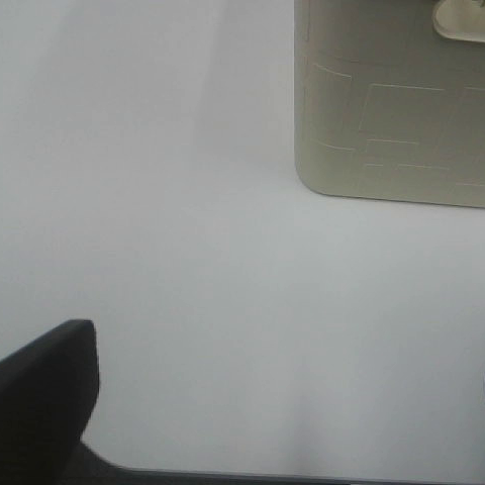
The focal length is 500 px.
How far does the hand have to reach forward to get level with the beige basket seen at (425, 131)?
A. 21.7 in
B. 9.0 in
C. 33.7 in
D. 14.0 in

B. 9.0 in

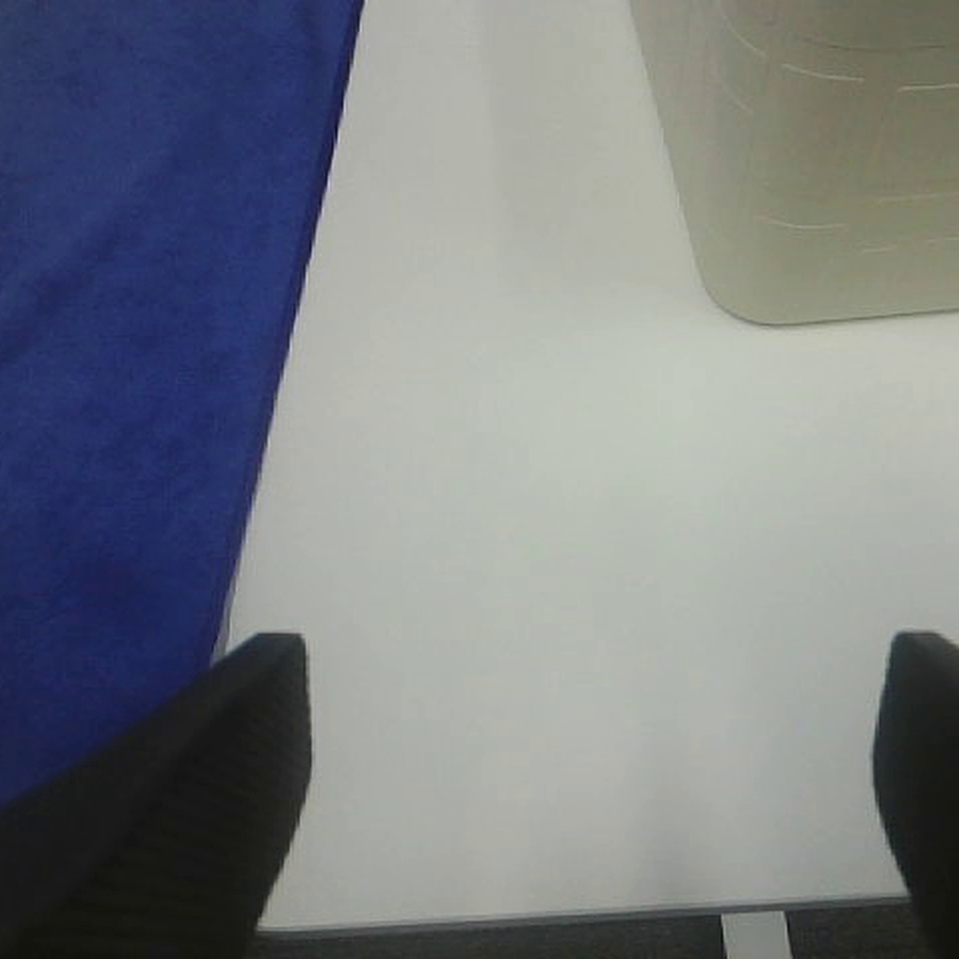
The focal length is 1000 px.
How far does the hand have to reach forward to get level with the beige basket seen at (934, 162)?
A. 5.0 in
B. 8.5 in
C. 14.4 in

B. 8.5 in

